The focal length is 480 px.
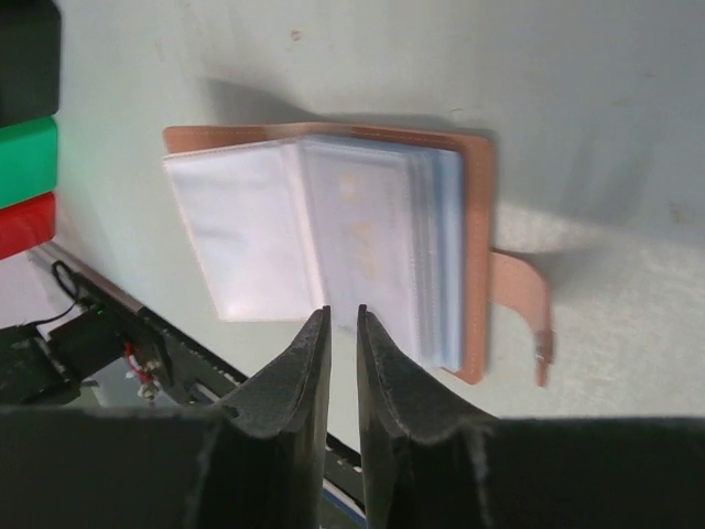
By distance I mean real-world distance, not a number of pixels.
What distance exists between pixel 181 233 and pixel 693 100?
29.9 centimetres

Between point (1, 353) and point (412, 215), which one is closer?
point (412, 215)

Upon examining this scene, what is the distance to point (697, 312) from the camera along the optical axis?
0.14m

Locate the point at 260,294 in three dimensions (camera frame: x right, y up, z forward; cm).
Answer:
(-4.6, -1.5, 23.9)

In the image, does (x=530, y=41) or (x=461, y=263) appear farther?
(x=461, y=263)

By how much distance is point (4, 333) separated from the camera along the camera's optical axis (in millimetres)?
447

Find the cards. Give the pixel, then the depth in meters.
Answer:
(372, 231), 0.188 meters

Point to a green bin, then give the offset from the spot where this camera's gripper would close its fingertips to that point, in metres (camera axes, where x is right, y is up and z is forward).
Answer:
(2, 165), offset (-0.288, 0.099, 0.239)

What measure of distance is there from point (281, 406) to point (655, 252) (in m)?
0.12

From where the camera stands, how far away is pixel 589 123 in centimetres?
13.1

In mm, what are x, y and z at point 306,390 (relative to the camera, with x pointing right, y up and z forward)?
(-8, -22, 84)

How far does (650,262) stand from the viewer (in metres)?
0.14

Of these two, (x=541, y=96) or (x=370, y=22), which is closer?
(x=541, y=96)

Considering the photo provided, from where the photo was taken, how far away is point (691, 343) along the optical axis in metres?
0.14

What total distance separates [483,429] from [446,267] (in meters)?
0.15

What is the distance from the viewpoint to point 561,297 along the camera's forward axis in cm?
16.1

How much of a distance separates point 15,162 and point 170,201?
0.606 feet

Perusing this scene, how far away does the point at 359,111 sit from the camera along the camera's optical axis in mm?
181

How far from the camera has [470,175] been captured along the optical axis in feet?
0.53

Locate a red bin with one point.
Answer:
(13, 226)
